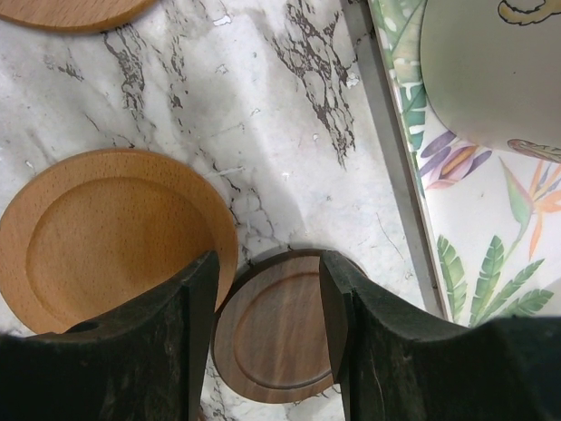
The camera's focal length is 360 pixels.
Does the spot at 228,180 fall at a range of less than 10 in from the camera? Write 1 for yes and 0 for no. Answer: 1
Work out whether the light coaster at 102,242 or the dark coaster at 275,333 is the more distant one. Answer: the dark coaster
Identify whichever of the spot at 384,367 and the spot at 300,20 lies farther from the camera. Answer: the spot at 300,20
